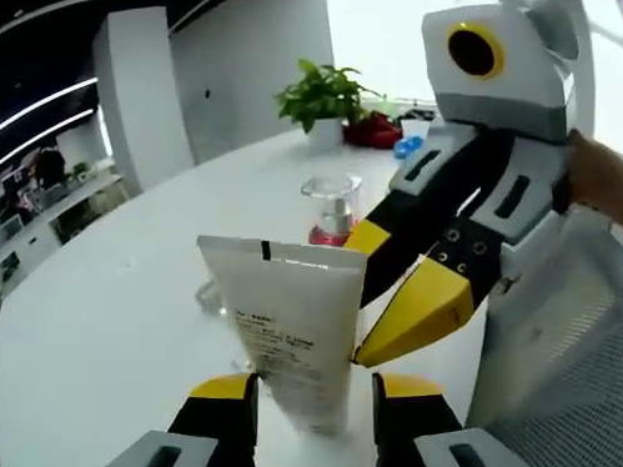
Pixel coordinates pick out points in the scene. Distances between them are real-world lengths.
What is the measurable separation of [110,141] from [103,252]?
2494mm

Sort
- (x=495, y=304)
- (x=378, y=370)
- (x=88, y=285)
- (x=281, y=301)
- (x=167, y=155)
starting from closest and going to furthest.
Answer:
(x=281, y=301)
(x=378, y=370)
(x=495, y=304)
(x=88, y=285)
(x=167, y=155)

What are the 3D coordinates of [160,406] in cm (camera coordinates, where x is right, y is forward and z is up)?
(-15.5, 19.4, -17.1)

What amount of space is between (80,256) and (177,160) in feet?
7.600

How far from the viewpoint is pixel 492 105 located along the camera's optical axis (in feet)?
0.297

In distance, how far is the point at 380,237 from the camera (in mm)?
109

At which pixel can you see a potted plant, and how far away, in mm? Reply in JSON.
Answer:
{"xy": [328, 88], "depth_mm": 893}

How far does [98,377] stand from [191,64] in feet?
11.532

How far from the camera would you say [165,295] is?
35.1cm

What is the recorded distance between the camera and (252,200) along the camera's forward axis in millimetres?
622

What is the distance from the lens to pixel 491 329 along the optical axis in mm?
234

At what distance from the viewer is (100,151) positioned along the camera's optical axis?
12.261ft

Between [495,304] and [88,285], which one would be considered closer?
[495,304]

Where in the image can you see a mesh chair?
(594,377)

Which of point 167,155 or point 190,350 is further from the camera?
point 167,155

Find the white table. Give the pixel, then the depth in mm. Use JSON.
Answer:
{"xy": [94, 330], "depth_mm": 290}

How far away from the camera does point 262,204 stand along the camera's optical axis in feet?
1.940

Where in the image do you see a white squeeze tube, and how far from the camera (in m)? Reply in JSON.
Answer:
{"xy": [300, 330], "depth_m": 0.084}

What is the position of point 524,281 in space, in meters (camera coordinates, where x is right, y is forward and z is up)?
(0.230, 0.213, -0.044)

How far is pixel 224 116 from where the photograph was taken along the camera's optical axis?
2797mm

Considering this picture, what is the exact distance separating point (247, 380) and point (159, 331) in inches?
10.65
